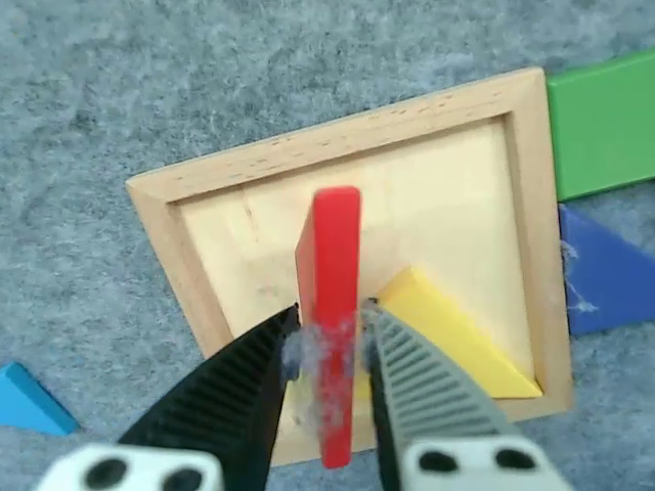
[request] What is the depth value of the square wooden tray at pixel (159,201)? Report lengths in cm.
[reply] 14.2
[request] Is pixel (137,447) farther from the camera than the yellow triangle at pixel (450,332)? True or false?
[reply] False
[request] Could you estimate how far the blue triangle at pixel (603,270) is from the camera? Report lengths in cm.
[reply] 14.7
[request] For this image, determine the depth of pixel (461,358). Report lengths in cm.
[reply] 15.9
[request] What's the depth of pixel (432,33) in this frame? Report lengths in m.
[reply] 0.128
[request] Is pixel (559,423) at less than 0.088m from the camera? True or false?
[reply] False
